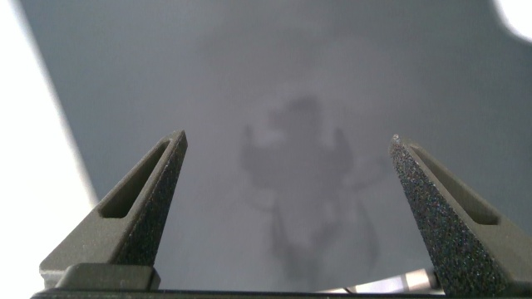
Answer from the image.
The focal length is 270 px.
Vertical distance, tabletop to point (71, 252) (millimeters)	266
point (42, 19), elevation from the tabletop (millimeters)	0
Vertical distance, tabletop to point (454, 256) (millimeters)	243
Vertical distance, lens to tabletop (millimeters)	321
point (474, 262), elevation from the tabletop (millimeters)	251
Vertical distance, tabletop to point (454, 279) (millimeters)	244
